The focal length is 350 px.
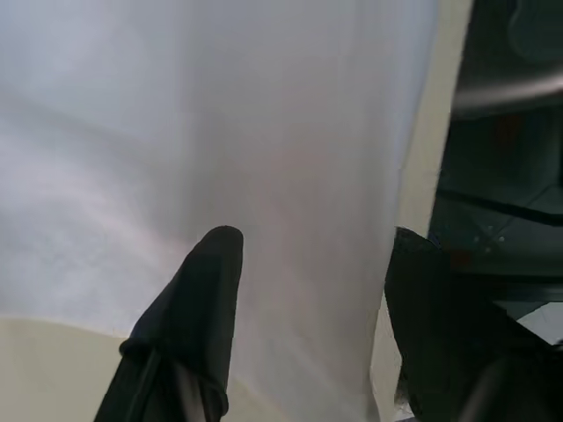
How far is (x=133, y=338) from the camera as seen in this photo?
67 mm

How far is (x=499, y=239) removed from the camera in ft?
2.871

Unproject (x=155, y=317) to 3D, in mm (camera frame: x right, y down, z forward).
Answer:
(-24, 20, 68)

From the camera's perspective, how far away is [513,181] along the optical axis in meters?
0.845

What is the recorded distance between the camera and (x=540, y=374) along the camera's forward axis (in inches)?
2.46

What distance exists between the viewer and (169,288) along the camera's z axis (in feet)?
0.230

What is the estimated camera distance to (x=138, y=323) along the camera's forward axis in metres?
0.068

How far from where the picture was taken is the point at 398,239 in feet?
0.286

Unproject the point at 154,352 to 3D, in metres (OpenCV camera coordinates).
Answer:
(-0.024, 0.026, 0.065)

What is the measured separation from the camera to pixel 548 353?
0.065 m

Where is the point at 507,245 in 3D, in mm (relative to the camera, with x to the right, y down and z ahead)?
(579, 81, 869)

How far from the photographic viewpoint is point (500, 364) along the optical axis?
68mm
